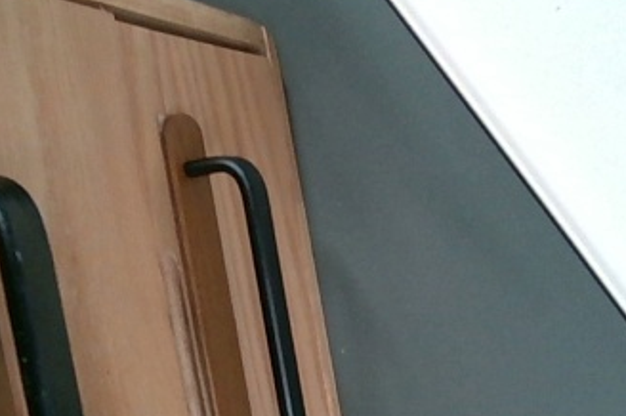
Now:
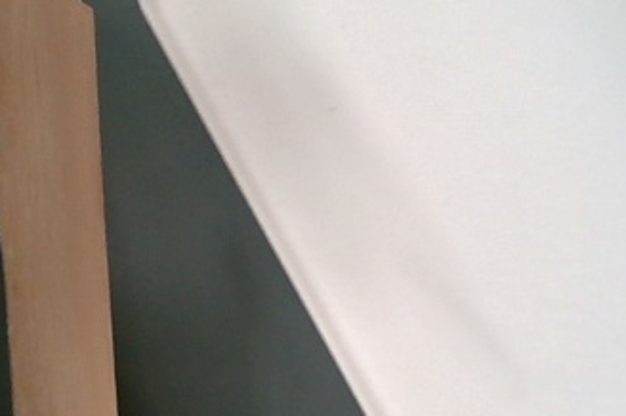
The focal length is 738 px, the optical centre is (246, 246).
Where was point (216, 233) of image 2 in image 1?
[440, 151]
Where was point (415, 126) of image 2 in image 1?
out of view
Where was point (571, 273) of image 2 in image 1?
out of view
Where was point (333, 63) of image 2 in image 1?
out of view
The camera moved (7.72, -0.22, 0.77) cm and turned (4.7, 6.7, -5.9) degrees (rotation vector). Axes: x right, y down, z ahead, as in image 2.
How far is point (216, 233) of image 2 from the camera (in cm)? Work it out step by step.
Match in image 1: (440, 151)
Lens distortion: small
Without the rotation = (440, 151) rotated by (-4.7, -6.7, 5.9) degrees = (355, 229)
Shift in x = 355 - 216 = 139 px
Pixels from centre = 355 - 246 = 109 px
Depth = (focal length * move right - pixels from centre * move ahead) / shift = (738 * 7.72 - 109 * 0.77) / 139 = (5697.36 - 83.93) / 139 = 5613.43 / 139 = 40.4 cm
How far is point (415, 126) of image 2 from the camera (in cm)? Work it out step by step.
Match in image 1: out of view, so can't triangulate
Depth by eye ≈ 36.4 cm
